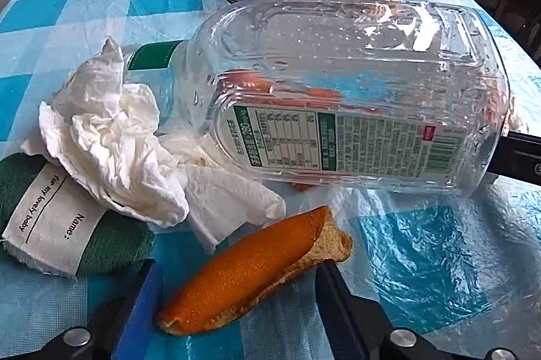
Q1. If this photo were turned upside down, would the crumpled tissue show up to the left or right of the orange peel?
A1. Right.

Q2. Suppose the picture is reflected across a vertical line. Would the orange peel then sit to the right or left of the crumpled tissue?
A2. Left.

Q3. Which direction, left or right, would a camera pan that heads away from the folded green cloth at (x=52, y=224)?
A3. Right.

